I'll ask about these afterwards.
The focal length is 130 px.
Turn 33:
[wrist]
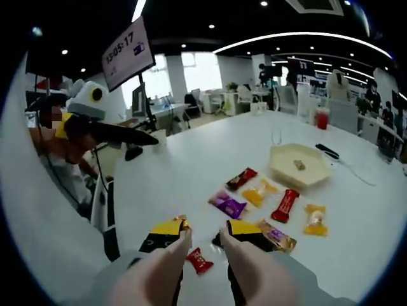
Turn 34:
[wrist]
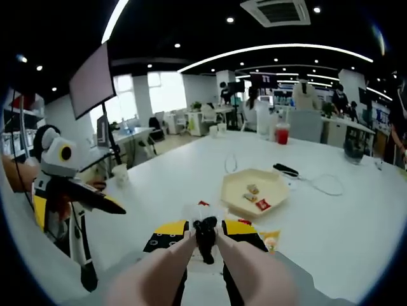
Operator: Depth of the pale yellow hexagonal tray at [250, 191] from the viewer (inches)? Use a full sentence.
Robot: Judging by eye, the pale yellow hexagonal tray at [250, 191] is 15.7 inches from the camera.
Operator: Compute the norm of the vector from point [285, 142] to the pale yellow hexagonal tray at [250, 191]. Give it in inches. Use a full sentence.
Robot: The distance of point [285, 142] from the pale yellow hexagonal tray at [250, 191] is about 21.0 inches.
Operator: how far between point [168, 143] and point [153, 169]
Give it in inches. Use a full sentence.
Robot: Point [168, 143] and point [153, 169] are 137.5 inches apart.
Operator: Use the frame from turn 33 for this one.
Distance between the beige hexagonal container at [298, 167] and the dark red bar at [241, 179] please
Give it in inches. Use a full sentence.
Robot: The real-world distance between the beige hexagonal container at [298, 167] and the dark red bar at [241, 179] is approximately 7.2 inches.
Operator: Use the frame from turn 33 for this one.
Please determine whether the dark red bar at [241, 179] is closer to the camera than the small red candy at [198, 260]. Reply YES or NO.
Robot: NO
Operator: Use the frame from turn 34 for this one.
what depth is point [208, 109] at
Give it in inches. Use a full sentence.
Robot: The camera sees point [208, 109] at a depth of 136.0 inches.
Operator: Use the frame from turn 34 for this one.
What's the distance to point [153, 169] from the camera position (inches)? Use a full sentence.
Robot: The distance from the camera to point [153, 169] comes out to 25.0 inches.
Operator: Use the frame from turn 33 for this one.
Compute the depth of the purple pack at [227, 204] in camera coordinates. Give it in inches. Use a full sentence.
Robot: From where the picture was taken, the purple pack at [227, 204] is about 10.1 inches away.
